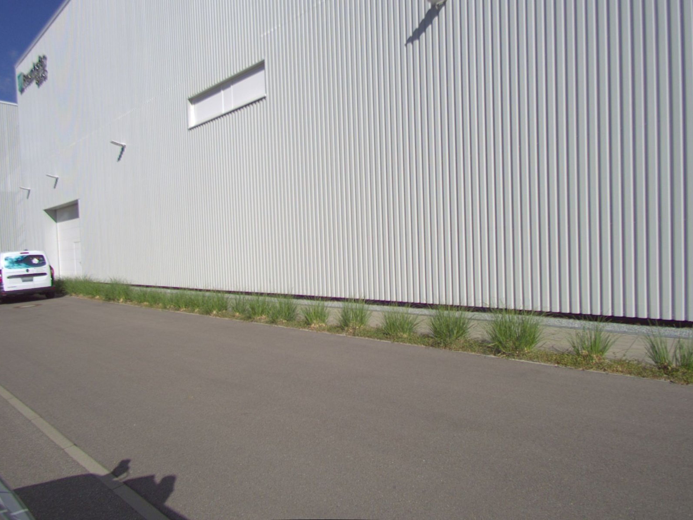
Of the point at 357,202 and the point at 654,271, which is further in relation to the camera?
the point at 357,202

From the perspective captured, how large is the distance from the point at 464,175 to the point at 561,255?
2.24 metres

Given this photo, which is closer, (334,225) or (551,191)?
(551,191)

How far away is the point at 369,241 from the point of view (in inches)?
388

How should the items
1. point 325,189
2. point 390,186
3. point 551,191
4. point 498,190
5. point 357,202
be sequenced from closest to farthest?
point 551,191
point 498,190
point 390,186
point 357,202
point 325,189

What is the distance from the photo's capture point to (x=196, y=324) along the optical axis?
933cm

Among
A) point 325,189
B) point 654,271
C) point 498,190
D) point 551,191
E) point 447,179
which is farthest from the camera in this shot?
point 325,189

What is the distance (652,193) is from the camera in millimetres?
6538

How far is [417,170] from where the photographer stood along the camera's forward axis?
900cm

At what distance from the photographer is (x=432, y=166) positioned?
8773 mm

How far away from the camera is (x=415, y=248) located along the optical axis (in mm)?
9097

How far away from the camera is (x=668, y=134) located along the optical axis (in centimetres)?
636

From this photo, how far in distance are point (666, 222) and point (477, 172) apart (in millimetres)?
2966

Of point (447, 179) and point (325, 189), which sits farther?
point (325, 189)

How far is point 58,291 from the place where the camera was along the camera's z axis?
16487 millimetres

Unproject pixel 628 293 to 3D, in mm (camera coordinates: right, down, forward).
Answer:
(4264, 485, 6753)

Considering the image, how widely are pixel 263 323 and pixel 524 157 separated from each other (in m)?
5.72

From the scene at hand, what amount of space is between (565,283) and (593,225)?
983 millimetres

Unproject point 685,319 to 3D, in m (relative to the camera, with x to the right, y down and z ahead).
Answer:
(4.77, 0.81, 6.32)

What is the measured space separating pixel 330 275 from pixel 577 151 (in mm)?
5841

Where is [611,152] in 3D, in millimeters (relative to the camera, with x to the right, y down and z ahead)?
(4063, -1601, 6827)

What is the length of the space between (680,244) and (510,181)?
2.60 m

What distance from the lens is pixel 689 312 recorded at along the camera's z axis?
6290 millimetres
